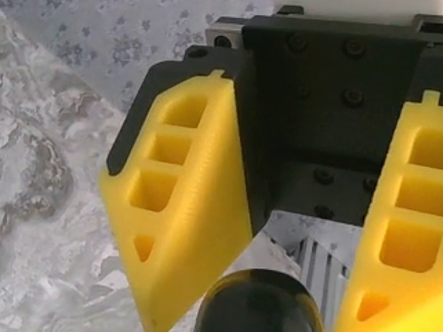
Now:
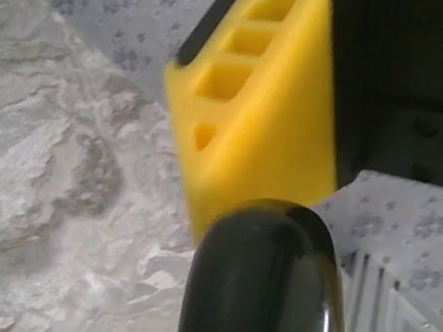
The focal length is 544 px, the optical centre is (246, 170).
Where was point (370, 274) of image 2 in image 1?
[319, 260]
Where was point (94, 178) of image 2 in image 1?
[44, 180]
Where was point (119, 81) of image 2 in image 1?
[65, 78]
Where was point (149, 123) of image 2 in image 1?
[98, 120]
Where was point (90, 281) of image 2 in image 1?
[45, 286]
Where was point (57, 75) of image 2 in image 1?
[0, 73]
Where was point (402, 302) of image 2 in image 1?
hidden
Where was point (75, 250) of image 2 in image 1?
[28, 255]
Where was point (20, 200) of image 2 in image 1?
out of view
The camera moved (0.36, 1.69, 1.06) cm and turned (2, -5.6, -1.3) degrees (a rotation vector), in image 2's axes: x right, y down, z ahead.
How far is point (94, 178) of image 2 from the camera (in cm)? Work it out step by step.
Match in image 1: (44, 180)
Lens distortion: small
Corrected for the turn = (44, 180) rotated by (-2, 5.6, 1.3) degrees = (102, 195)
Disparity in y = 195 - 178 = 17 px
Pixels from centre = 195 - 170 = 25 px
Depth = (focal length * move down - pixels from centre * move ahead) / disparity = (544 * 1.69 - 25 * 1.06) / 17 = (919.36 - 26.5) / 17 = 892.86 / 17 = 52.5 cm
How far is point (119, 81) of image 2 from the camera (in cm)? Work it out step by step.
Match in image 1: (65, 78)
Lens distortion: small
Corrected for the turn = (65, 78) rotated by (-2, 5.6, 1.3) degrees = (125, 96)
Disparity in y = 96 - 81 = 15 px
Pixels from centre = 96 - 170 = -74 px
Depth = (focal length * move down - pixels from centre * move ahead) / disparity = (544 * 1.69 - (-74) * 1.06) / 15 = (919.36 - (-78.44)) / 15 = 997.8 / 15 = 66.5 cm
